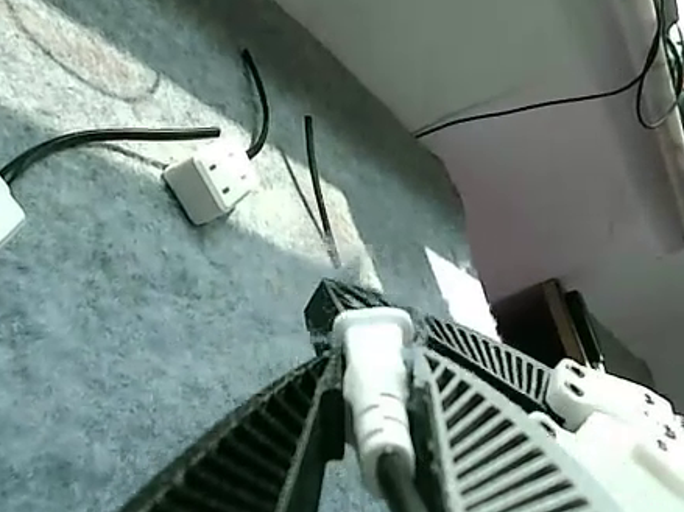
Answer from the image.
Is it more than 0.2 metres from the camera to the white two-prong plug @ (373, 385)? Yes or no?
No
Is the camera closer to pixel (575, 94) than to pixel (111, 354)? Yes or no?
No
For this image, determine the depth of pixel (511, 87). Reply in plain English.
The estimated depth of pixel (511, 87) from the camera is 0.717 metres.
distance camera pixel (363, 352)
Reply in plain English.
Measured from the camera, pixel (363, 352) is 0.125 metres away.
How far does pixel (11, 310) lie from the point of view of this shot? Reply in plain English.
From the viewpoint of this photo, pixel (11, 310) is 0.218 metres away.
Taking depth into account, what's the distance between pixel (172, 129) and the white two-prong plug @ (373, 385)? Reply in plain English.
The estimated distance from the white two-prong plug @ (373, 385) to pixel (172, 129) is 0.233 metres.
